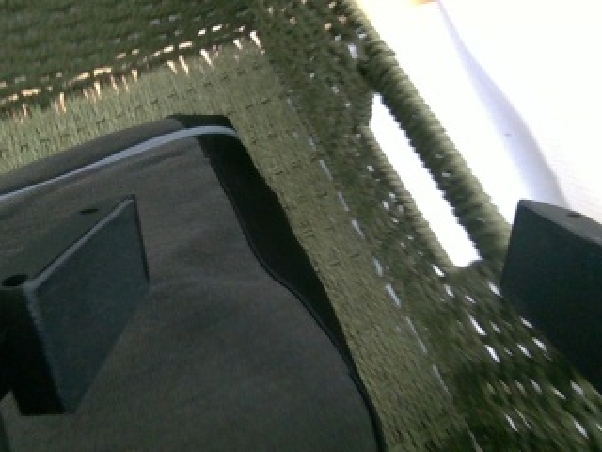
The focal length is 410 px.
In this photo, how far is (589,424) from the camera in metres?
0.128

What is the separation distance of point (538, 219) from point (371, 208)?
0.142 metres

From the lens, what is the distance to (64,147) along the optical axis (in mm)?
258

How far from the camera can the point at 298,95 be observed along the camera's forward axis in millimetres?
273

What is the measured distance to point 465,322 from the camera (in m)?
0.177

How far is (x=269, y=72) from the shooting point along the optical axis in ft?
0.958

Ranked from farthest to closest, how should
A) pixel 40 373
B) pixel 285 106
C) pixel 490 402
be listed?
1. pixel 285 106
2. pixel 490 402
3. pixel 40 373

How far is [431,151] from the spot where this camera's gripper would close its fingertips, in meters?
0.060

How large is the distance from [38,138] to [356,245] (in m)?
0.213

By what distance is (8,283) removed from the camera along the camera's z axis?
0.063 metres

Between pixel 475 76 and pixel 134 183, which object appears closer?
pixel 134 183

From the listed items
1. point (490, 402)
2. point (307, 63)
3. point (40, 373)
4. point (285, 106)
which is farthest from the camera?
point (285, 106)

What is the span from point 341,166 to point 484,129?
0.382 feet

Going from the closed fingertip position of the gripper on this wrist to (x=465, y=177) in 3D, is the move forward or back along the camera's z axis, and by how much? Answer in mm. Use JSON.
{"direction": "forward", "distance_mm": 27}

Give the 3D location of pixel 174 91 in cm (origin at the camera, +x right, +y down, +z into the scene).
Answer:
(-8.8, -9.3, 28.0)

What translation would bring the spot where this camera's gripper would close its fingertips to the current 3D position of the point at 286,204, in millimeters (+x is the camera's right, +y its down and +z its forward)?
(-18, -15, 143)

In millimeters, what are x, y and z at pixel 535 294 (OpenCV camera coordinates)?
(50, 15, 87)

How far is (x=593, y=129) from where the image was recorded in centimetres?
29.1

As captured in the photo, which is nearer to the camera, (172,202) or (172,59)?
(172,202)

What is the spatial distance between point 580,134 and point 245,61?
244 millimetres

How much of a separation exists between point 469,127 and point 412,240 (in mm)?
135

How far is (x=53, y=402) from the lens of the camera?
0.067 meters

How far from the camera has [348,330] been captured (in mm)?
228

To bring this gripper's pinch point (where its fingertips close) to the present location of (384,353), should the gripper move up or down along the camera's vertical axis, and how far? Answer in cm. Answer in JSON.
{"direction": "down", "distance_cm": 6.8}

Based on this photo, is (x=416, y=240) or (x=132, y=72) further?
(x=132, y=72)

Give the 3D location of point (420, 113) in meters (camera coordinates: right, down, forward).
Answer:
(0.044, -0.041, 0.150)

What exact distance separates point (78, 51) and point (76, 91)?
0.085ft
